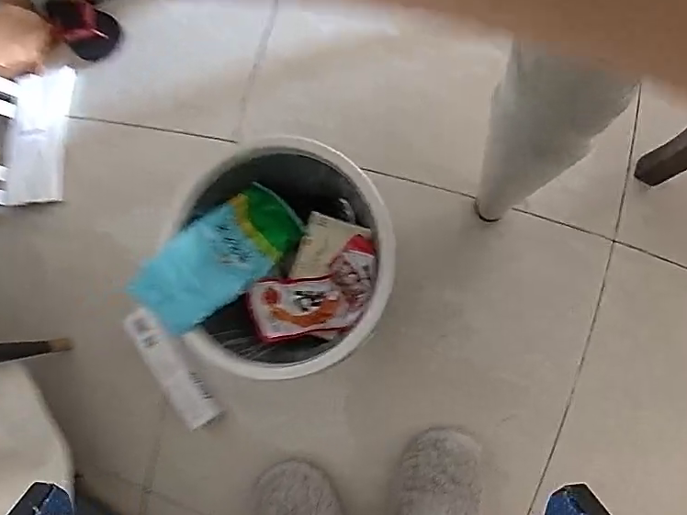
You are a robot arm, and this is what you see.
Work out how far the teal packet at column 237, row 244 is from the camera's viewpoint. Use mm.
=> ~638 mm
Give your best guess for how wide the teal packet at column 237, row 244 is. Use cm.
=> ~9.6 cm
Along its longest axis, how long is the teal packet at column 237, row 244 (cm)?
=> ~20.3 cm
